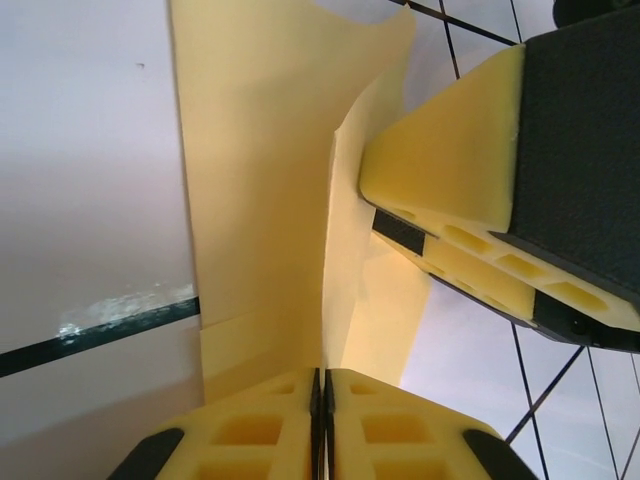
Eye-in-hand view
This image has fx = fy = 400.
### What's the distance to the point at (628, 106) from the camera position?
About 6.3 cm.

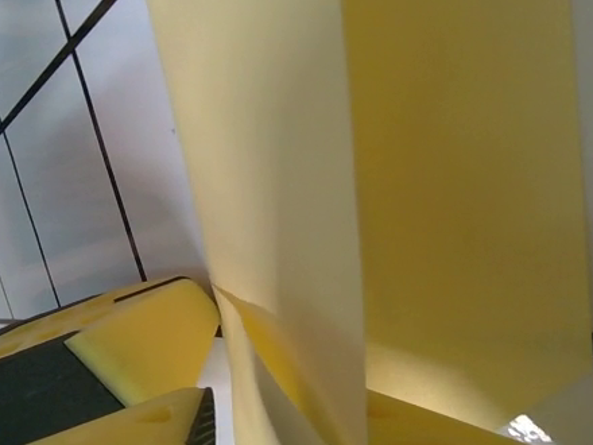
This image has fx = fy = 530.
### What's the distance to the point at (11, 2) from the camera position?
About 19.8 cm.

